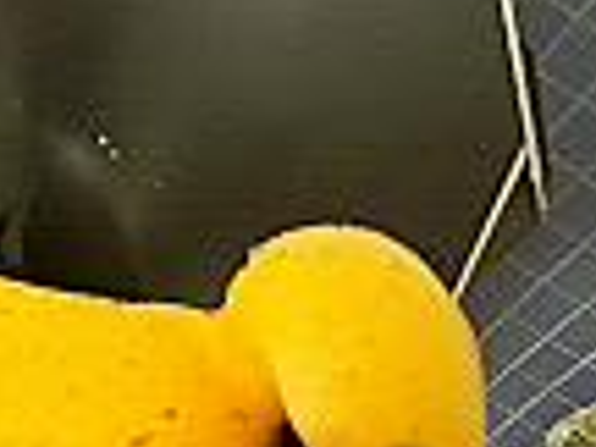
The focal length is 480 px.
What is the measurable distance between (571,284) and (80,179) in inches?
20.79

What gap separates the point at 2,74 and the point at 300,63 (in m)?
0.19

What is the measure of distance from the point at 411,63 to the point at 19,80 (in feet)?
0.62

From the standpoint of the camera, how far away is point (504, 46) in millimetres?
190

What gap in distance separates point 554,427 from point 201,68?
0.65m

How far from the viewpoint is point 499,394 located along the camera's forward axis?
0.63 meters

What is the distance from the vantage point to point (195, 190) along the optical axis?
0.23m

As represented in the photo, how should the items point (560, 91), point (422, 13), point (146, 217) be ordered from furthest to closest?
point (560, 91) > point (146, 217) > point (422, 13)

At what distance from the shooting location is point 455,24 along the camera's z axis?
0.19 m

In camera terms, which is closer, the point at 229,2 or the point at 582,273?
the point at 229,2

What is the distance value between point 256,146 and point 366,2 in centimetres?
7.4

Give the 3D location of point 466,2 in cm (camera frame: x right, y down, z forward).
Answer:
(6.2, -8.3, 18.8)

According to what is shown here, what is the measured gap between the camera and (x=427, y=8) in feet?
0.63

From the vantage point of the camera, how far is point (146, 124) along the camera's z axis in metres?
0.23

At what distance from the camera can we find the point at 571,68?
18.47 inches

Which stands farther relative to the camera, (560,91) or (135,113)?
(560,91)

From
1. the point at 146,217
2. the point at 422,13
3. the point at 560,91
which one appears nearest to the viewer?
the point at 422,13

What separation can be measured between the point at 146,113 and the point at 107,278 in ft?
0.28

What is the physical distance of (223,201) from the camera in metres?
0.23

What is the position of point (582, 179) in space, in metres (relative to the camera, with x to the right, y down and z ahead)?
(0.281, -0.044, 0.509)

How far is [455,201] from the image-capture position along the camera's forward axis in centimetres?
21.0

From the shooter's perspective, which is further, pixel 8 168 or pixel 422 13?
pixel 8 168

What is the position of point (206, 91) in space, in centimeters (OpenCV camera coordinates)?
(-4.2, -6.0, 21.8)
